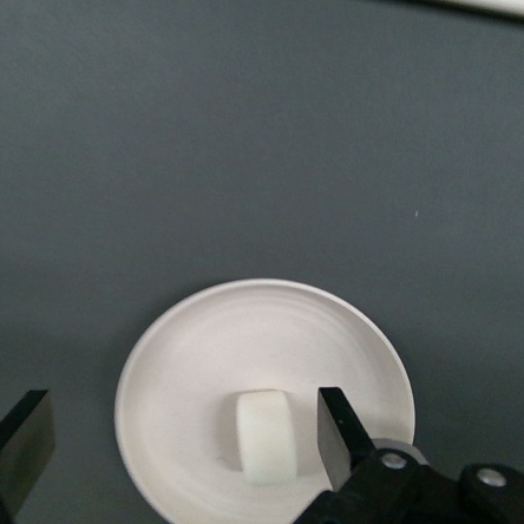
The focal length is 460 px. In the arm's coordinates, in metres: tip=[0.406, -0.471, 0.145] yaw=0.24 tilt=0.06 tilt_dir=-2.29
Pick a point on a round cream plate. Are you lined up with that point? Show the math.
Round cream plate: pixel (189, 335)
Spot straight below the gripper: (212, 312)
Offset right in the picture ~ -0.016 m
Offset up in the picture ~ -0.017 m
Picture right, in the arm's axes = (cos(yaw), sin(yaw)) = (cos(0.24), sin(0.24)) = (0.971, 0.238)
Picture up, in the arm's axes = (-sin(yaw), cos(yaw)) = (-0.238, 0.971)
Move = offset right * picture right + offset up * picture up = -0.016 * (0.971, 0.238) + (-0.017) * (-0.238, 0.971) = (-0.011, -0.020) m
New position = tip + move = (0.406, -0.471) + (-0.011, -0.020) = (0.395, -0.491) m
Distance to move = sqrt((-0.011)**2 + (-0.020)**2) = 0.023 m
Lined up (within 0.02 m)? 0.023 >= 0.02, so no
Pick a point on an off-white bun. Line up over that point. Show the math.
Off-white bun: pixel (264, 437)
Spot straight below the gripper: (212, 312)
Offset right in the picture ~ 0.035 m
Offset up in the picture ~ -0.085 m
Picture right, in the arm's axes = (cos(yaw), sin(yaw)) = (cos(0.24), sin(0.24)) = (0.971, 0.238)
Picture up, in the arm's axes = (-sin(yaw), cos(yaw)) = (-0.238, 0.971)
Move = offset right * picture right + offset up * picture up = 0.035 * (0.971, 0.238) + (-0.085) * (-0.238, 0.971) = (0.054, -0.074) m
New position = tip + move = (0.406, -0.471) + (0.054, -0.074) = (0.460, -0.545) m
Distance to move = sqrt(0.054**2 + (-0.074)**2) = 0.092 m
Lined up to begin with (within 0.02 m)? 0.092 >= 0.02, so no
